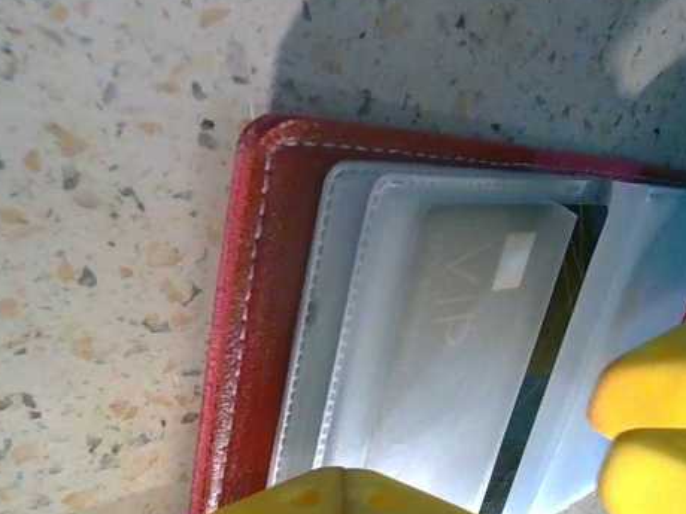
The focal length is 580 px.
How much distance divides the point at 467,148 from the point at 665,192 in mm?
66

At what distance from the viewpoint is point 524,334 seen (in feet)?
0.382

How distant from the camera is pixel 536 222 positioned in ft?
0.344

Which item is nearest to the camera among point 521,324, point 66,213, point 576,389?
point 66,213

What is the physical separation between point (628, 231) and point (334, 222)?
0.260 ft

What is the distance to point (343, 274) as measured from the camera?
8.4 cm

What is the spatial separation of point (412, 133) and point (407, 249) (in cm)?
1.7

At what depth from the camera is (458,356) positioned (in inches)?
4.18

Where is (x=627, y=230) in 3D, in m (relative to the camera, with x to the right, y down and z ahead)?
(0.062, -0.006, 0.127)

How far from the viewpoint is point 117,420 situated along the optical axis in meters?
0.079

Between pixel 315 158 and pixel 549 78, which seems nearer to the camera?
pixel 315 158

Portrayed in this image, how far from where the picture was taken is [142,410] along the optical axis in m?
0.081

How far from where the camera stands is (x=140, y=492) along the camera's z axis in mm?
86

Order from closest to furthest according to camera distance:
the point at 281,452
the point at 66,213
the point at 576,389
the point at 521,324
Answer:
1. the point at 66,213
2. the point at 281,452
3. the point at 521,324
4. the point at 576,389

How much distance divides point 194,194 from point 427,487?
78 millimetres

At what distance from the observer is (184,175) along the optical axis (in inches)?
2.86

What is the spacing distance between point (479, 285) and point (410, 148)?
0.100 ft

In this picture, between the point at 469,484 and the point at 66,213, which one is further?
the point at 469,484

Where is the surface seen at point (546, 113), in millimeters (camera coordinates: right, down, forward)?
(38, -27, 110)

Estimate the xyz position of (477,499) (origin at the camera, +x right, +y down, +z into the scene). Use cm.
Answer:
(3.1, 5.6, 13.0)

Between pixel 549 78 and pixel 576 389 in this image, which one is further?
pixel 576 389

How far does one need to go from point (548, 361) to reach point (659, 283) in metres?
0.044

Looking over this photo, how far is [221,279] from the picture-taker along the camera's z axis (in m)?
0.078
